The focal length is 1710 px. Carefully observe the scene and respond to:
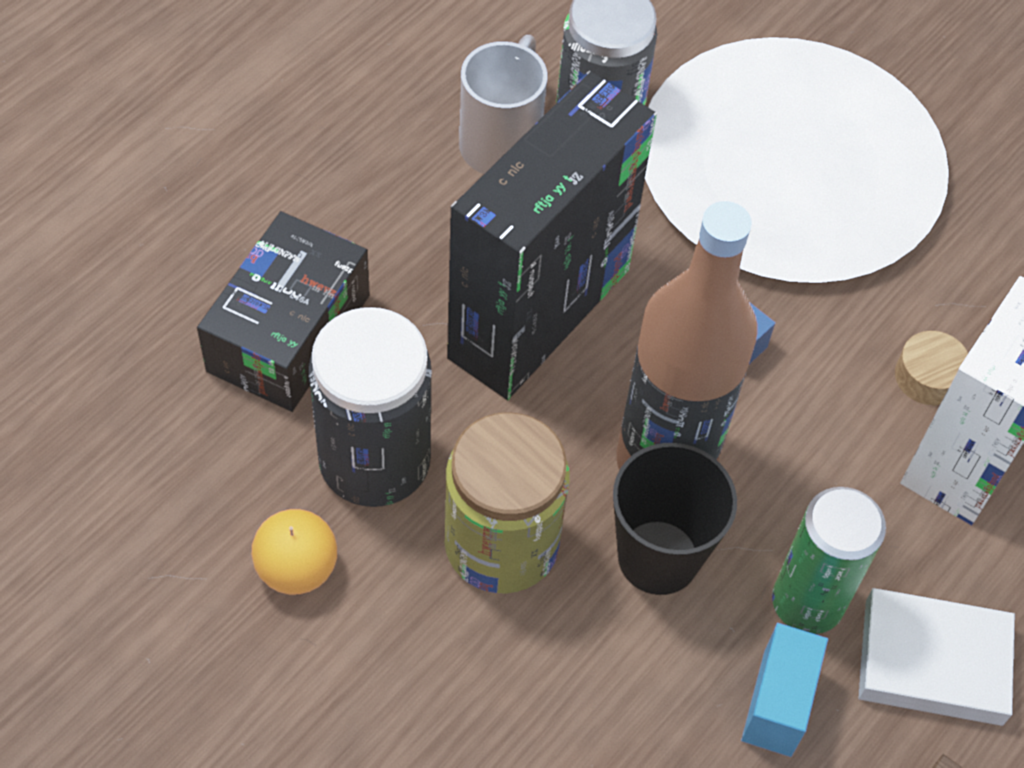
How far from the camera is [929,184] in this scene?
1.420 m

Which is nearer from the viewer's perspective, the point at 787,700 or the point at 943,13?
the point at 787,700

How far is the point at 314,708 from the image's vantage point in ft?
3.861

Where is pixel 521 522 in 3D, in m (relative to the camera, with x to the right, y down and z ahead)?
(0.006, 0.092, 1.134)

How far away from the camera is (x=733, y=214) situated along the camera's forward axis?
1.036 meters

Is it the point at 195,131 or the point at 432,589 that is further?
the point at 195,131

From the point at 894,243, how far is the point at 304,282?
48.0cm

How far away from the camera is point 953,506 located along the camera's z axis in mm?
1268

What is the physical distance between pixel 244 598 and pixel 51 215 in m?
0.379

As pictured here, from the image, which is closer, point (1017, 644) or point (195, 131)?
point (1017, 644)

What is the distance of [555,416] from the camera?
4.283 feet

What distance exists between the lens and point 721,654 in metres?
1.211

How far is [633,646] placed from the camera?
3.974 ft

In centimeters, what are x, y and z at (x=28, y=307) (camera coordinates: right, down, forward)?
(-37.8, -6.0, 133.5)

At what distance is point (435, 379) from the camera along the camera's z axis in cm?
131.8

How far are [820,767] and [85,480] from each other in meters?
0.567

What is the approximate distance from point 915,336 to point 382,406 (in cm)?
44.6
